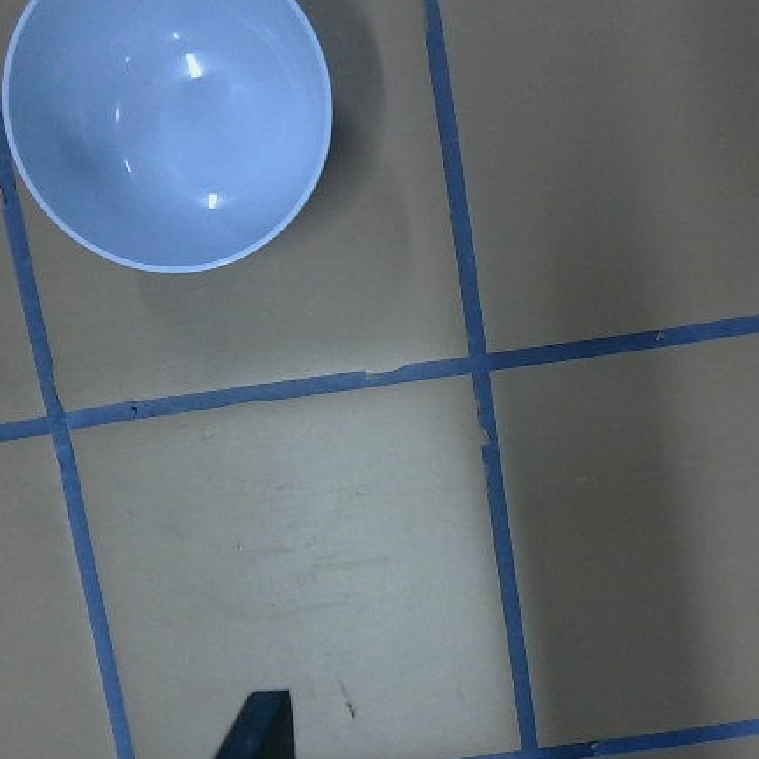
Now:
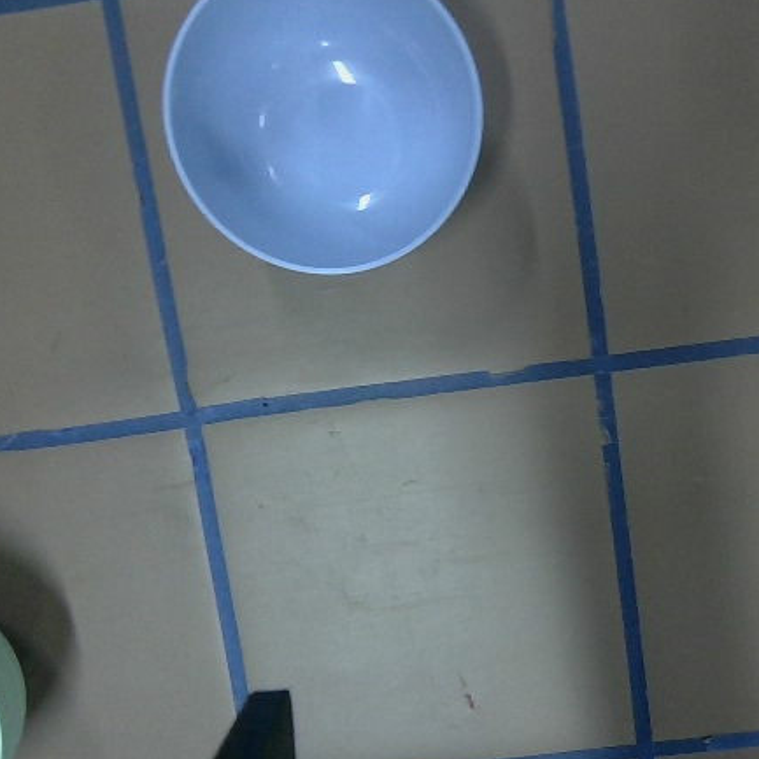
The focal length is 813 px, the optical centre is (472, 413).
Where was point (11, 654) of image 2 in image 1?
out of view
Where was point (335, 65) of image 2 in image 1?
[187, 58]
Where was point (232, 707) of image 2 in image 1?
[110, 720]
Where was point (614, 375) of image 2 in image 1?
[492, 375]
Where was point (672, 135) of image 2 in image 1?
[545, 129]
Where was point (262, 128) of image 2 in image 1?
[117, 124]
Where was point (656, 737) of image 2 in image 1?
[542, 743]
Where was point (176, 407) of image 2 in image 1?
[42, 412]
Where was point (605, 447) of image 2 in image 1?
[484, 448]
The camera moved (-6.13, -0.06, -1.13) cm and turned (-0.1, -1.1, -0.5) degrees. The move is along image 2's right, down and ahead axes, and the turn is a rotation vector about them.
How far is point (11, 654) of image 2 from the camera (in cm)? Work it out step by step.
Same point in image 1: out of view, so can't triangulate
Depth by eye ~ 47.2 cm
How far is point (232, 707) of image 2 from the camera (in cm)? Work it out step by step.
Same point in image 1: (110, 720)
Lens distortion: small
With the camera's turn undone = (110, 720) rotated by (0.1, 1.1, 0.5) degrees = (126, 713)
Parallax in x = 126 - 232 = -106 px
Pixels from centre = 126 - 472 = -346 px
Depth = (focal length * move right - pixels from centre * move ahead) / parallax = (813 * (-6.13) - (-346) * (-1.13)) / (-106) = (-4983.69 - 390.98) / (-106) = -5374.67 / (-106) = 50.7 cm
